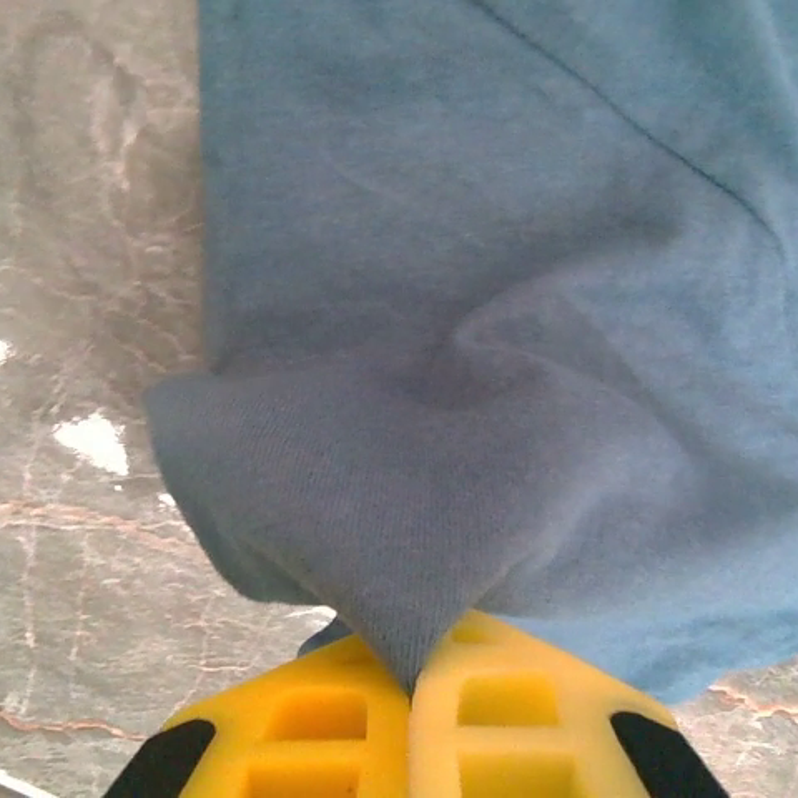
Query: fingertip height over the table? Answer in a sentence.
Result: The tips are 4.8 centimetres up.
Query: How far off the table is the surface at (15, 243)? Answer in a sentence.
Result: Its height is 0.0 centimetres.
